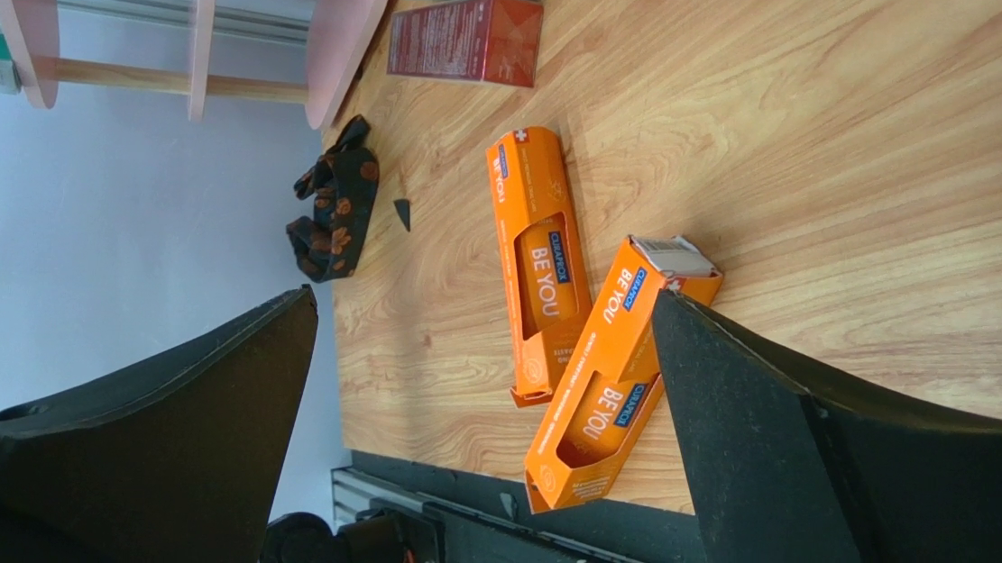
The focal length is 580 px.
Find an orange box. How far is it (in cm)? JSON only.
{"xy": [609, 393], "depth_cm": 29.1}
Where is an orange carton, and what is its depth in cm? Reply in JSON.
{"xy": [545, 271], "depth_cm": 34.6}
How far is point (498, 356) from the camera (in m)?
0.441
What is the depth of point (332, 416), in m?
0.882
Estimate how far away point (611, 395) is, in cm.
29.1
